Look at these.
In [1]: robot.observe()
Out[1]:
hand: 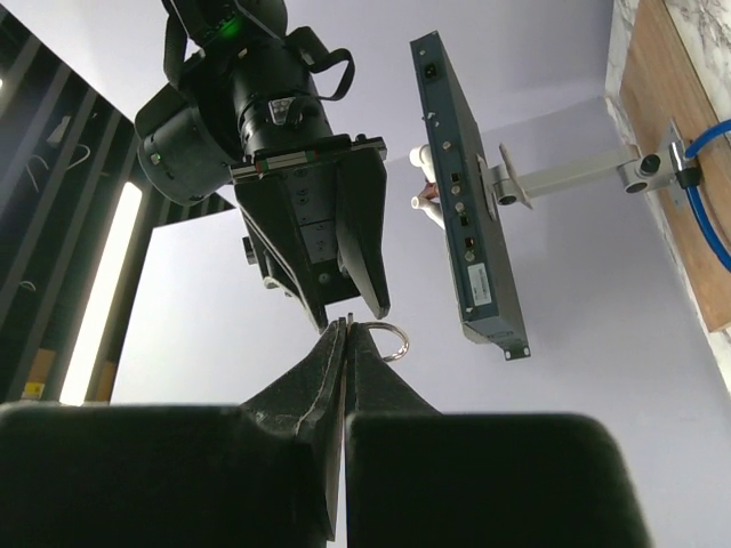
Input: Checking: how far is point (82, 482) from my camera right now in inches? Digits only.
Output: 1.2
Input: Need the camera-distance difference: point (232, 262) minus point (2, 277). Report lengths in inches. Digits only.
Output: -72.4
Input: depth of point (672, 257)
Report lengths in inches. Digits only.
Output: 29.9
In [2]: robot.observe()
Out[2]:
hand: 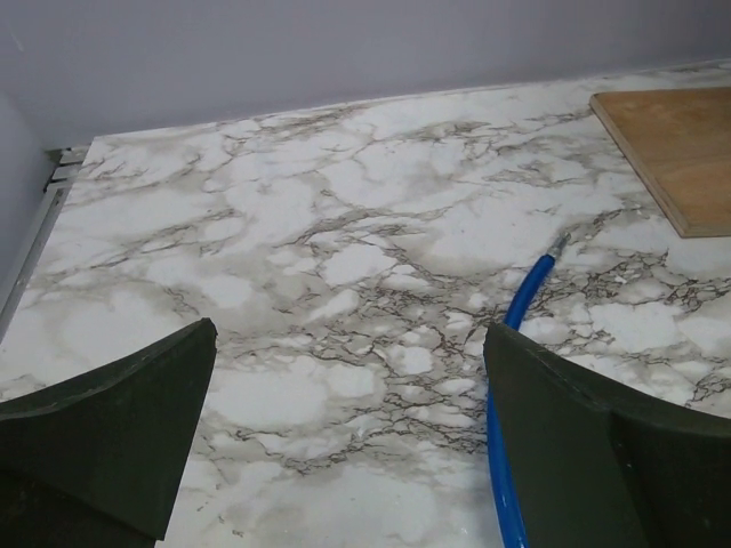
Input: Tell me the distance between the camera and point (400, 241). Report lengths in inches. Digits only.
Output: 14.7
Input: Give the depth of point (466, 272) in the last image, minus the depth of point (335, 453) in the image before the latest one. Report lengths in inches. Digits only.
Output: 12.0
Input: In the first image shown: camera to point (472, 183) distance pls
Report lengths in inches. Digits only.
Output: 23.0
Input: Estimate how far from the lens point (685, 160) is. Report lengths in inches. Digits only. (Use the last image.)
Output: 16.2
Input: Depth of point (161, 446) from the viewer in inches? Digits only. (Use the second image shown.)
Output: 4.4
